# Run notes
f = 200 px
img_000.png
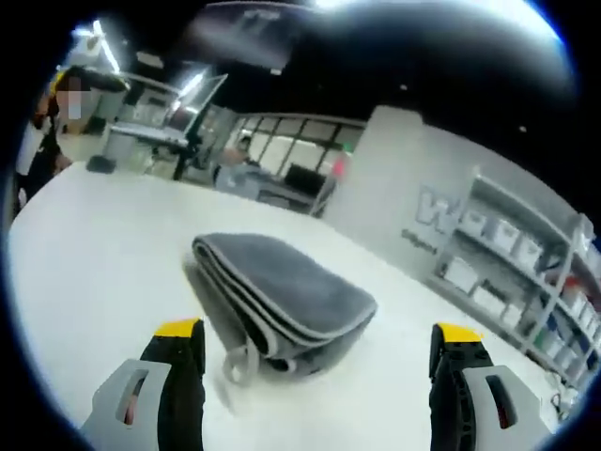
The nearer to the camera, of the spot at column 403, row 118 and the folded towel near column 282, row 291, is the folded towel near column 282, row 291.
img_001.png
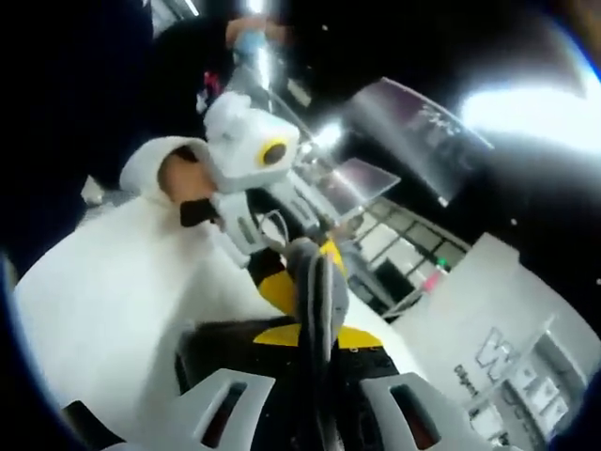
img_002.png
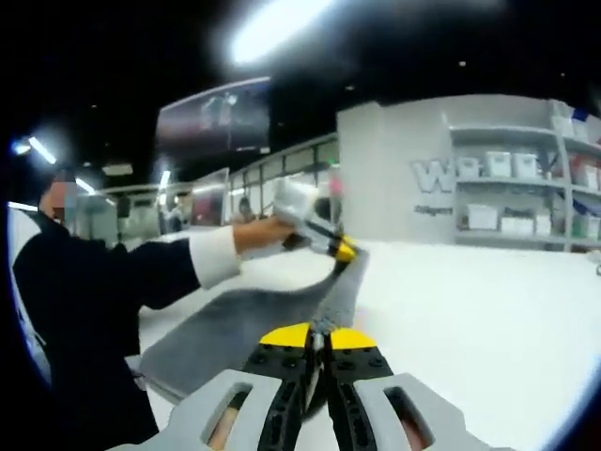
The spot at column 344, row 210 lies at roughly 10.3ft from the camera.
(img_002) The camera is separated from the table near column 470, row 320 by 0.9ft.
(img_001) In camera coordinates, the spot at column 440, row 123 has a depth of 1.8ft.
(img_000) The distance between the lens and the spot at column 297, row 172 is 12.3ft.
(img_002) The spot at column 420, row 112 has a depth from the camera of 7.1ft.
